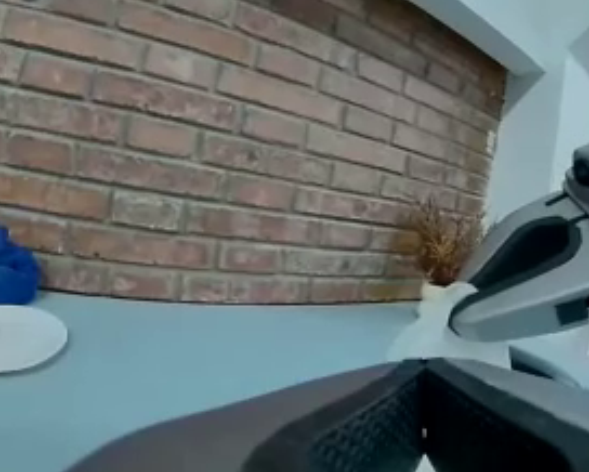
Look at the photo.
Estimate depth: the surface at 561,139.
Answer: Looks like 0.597 m.
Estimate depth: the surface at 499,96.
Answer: 0.741 m or so.
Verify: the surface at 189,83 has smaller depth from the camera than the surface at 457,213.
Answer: Yes.
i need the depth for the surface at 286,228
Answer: It's 0.632 m away.
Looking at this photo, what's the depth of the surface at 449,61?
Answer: I'd say 0.668 m.
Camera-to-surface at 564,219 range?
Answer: Its depth is about 0.147 m.
